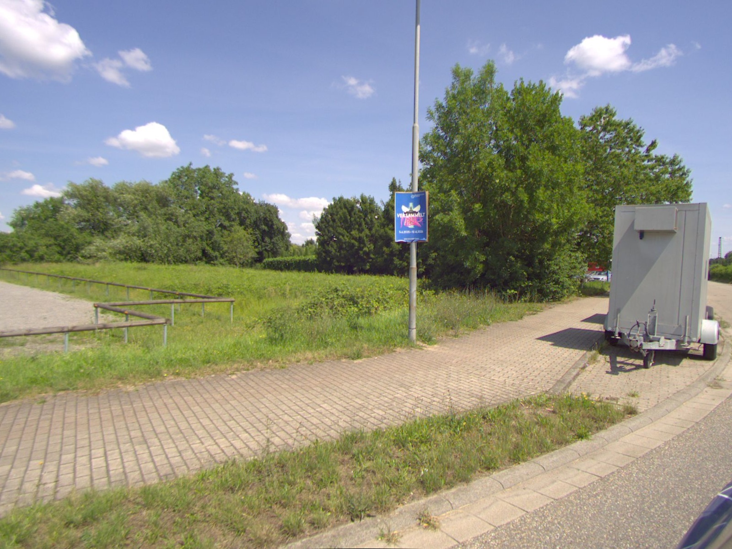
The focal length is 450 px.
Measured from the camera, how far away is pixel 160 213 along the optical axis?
6914cm

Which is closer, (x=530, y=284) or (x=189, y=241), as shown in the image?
(x=530, y=284)

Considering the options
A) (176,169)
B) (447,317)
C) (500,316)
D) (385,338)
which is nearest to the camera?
(385,338)

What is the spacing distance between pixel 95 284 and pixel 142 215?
35121 millimetres

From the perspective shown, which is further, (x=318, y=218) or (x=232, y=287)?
(x=318, y=218)

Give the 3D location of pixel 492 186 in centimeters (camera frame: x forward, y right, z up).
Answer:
(1660, 467, 309)

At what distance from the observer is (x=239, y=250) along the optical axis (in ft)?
222

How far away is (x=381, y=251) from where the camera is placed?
148 ft

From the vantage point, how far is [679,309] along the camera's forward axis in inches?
302

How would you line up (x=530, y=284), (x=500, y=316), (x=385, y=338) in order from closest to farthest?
1. (x=385, y=338)
2. (x=500, y=316)
3. (x=530, y=284)

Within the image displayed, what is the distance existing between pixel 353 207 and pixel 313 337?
45.1 meters

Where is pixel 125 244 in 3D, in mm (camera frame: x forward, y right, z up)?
(61537, -32469, 3945)

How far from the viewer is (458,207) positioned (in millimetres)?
17328

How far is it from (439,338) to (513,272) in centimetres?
1031

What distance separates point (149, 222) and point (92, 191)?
10.1 m

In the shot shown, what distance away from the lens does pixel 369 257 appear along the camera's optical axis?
172ft

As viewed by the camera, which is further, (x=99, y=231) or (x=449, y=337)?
(x=99, y=231)

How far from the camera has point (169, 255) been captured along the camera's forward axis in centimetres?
6782

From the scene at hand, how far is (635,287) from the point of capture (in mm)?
8101

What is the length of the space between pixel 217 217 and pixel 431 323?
243 feet

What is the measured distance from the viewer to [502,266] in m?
17.9

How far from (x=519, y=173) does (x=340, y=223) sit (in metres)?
45.3

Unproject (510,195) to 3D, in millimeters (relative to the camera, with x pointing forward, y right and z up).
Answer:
(16251, 5212, 2743)
